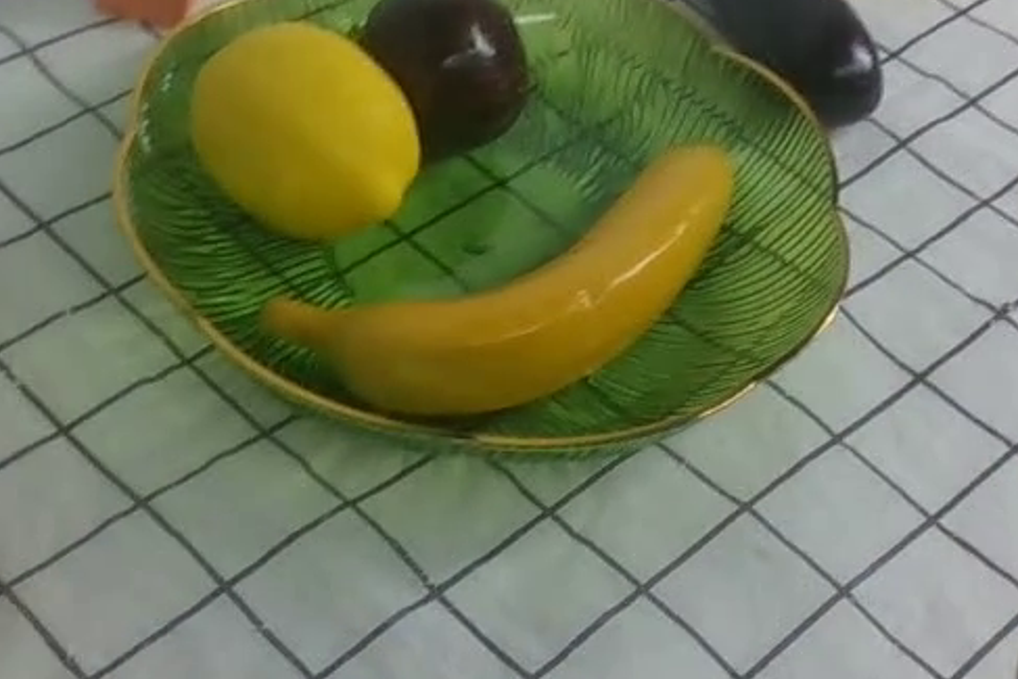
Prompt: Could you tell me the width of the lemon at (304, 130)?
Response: 0.081 m.

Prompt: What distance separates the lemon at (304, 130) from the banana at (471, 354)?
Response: 0.098 m.

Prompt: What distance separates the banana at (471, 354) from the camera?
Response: 0.588 m.

